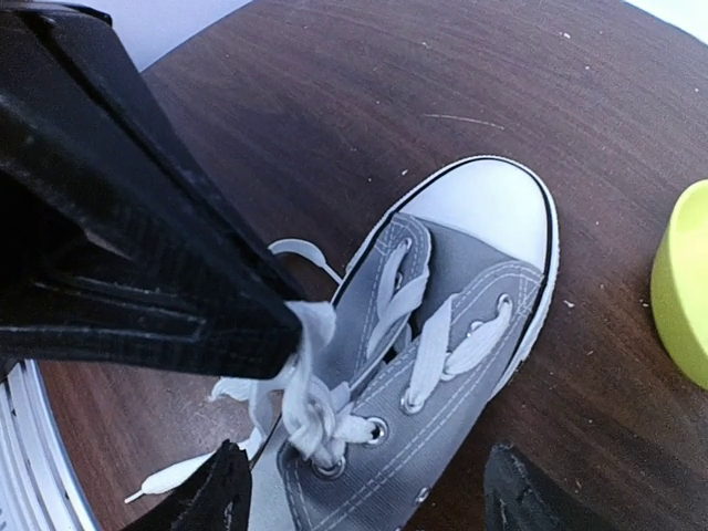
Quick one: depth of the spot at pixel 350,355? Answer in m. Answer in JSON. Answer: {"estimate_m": 0.140}
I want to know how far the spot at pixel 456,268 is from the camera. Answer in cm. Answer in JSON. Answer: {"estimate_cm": 13.7}
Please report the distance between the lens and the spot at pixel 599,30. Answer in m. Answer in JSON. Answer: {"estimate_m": 0.273}
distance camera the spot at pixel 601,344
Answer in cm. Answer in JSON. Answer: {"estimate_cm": 15.8}
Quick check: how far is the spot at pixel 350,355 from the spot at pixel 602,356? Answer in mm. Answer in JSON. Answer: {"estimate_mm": 125}
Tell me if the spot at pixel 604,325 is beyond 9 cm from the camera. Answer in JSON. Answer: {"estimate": true}
